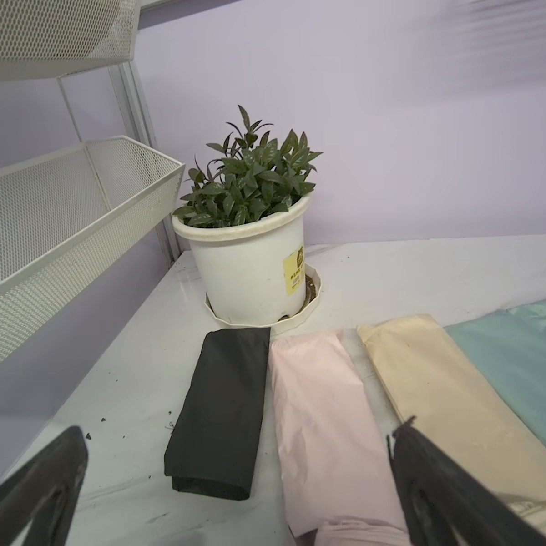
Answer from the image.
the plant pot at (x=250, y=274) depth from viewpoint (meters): 0.331
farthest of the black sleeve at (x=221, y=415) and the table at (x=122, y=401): table
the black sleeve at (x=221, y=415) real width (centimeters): 7.5
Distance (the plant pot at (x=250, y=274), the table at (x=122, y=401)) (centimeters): 19.1
